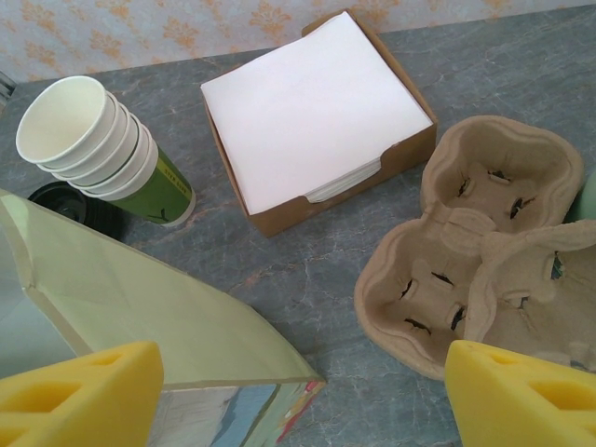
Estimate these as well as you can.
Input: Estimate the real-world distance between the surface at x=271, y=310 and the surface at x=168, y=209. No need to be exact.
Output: 16 centimetres
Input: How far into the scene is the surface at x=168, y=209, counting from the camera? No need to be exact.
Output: 41 centimetres
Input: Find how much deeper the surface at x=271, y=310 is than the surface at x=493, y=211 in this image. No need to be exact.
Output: 6 centimetres
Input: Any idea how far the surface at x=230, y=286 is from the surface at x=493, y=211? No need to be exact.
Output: 27 centimetres
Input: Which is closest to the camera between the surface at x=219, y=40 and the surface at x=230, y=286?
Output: the surface at x=230, y=286
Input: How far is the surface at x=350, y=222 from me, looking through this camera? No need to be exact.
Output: 39 centimetres
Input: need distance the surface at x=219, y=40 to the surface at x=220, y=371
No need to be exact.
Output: 52 centimetres
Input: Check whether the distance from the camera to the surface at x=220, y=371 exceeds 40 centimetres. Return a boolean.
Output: false
